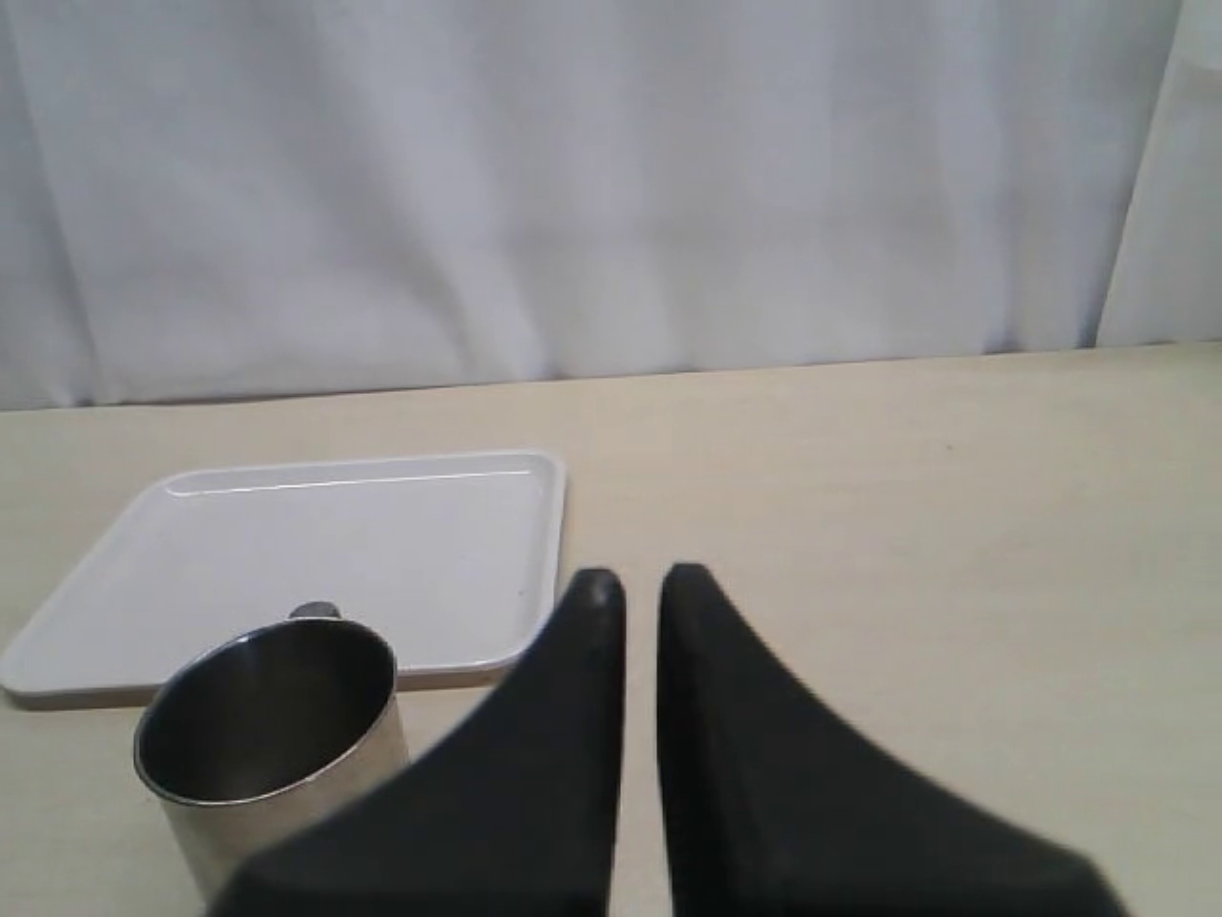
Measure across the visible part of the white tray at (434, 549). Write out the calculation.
True size ≈ 27.6 cm
Opposite edges: (54, 593), (557, 560)
Size in pixels = √((557 - 54)² + (593 - 560)²) = 504 px
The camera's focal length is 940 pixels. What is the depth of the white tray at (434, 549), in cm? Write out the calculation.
Depth = focal length · true size / size in pixels = 940 · 27.6 / 504 = 51.5 cm
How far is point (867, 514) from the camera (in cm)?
54.3
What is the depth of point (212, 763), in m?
0.332
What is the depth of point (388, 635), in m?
0.473
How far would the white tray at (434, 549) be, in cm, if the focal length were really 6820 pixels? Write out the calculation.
Depth = focal length · true size / size in pixels = 6820 · 27.6 / 504 = 373.5 cm
